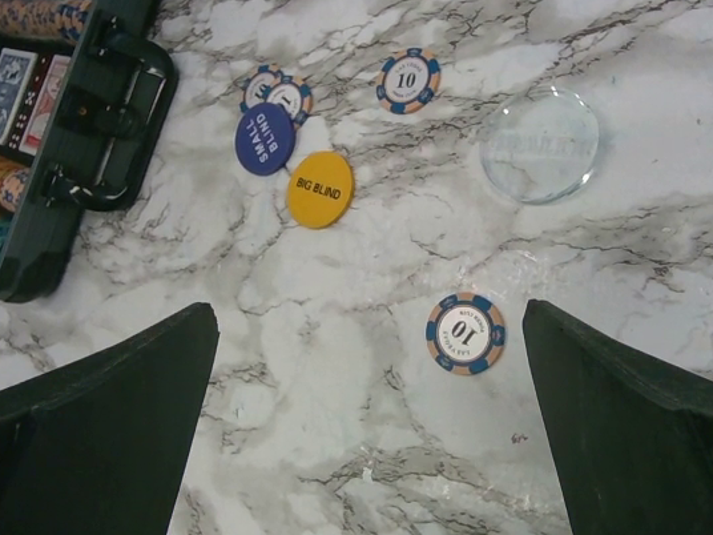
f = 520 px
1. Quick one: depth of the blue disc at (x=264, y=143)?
0.340 meters.
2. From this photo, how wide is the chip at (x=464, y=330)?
0.040 meters.
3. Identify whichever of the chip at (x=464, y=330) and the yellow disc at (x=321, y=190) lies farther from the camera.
The yellow disc.
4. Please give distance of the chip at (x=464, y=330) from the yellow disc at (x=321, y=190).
0.122 meters.
